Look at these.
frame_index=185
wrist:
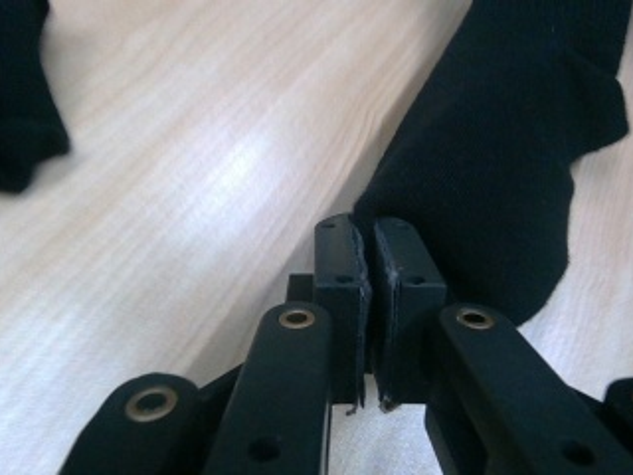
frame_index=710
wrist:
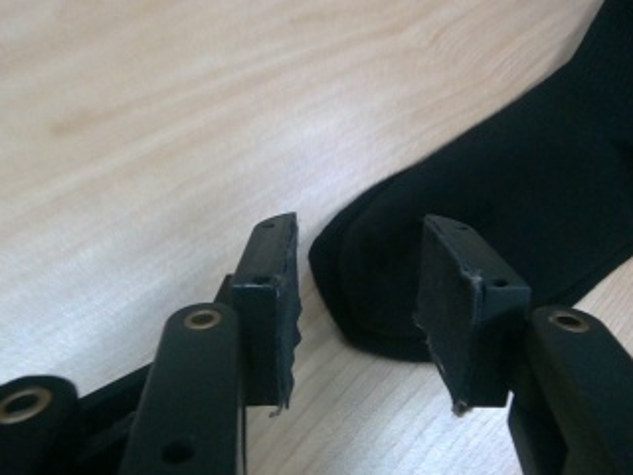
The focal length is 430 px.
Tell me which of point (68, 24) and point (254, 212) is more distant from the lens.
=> point (68, 24)
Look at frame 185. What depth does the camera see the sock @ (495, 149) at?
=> 12.7 cm
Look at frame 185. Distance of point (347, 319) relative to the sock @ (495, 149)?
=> 7.8 cm
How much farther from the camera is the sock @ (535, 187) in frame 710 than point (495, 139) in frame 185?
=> 5.2 cm
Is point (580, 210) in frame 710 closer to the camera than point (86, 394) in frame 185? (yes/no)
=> no
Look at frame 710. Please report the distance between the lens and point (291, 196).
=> 16.9 cm
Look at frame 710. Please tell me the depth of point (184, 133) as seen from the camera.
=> 17.5 cm
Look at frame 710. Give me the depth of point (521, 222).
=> 17.6 cm
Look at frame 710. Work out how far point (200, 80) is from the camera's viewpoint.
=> 18.7 cm
